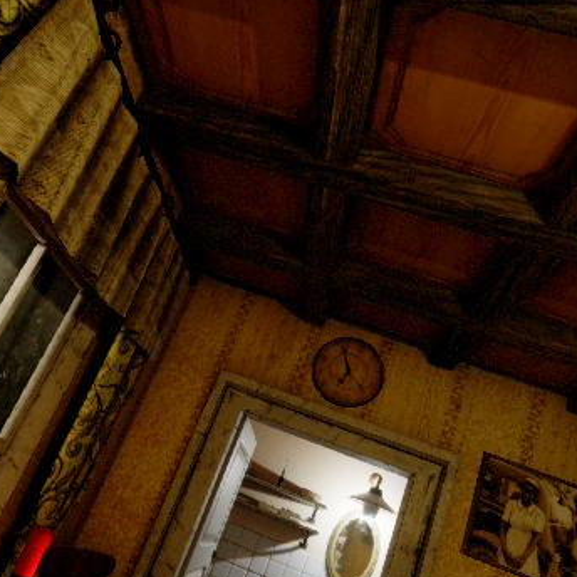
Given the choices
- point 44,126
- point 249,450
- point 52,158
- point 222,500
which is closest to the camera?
point 44,126

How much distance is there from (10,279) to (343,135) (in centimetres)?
125

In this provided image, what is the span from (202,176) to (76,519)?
1967 mm

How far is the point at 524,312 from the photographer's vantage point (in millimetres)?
2710

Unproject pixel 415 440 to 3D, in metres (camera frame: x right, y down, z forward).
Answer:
(0.74, 0.91, 3.14)

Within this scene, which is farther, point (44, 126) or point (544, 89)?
point (544, 89)

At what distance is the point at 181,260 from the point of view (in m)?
2.59

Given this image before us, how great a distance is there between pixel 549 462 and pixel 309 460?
2.98 m

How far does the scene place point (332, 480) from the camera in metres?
5.59

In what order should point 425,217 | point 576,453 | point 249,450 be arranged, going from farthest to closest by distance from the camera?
point 249,450
point 576,453
point 425,217

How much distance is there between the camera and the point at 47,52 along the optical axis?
1.31 metres

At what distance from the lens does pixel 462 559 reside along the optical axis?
2906 millimetres

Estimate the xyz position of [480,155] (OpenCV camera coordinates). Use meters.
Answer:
(0.66, -0.45, 1.93)

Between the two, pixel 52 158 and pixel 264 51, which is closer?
pixel 52 158

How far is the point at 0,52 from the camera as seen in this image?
3.91ft

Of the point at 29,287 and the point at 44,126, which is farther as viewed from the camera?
the point at 29,287

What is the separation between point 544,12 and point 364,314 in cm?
222

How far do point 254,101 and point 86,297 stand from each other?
106cm

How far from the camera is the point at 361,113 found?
1810mm

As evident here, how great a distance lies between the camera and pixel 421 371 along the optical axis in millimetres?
3376

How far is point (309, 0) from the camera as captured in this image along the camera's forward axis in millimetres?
1649

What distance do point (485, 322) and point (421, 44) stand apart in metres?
1.50

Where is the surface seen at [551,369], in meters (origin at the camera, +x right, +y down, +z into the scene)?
(1.52, 0.49, 3.14)
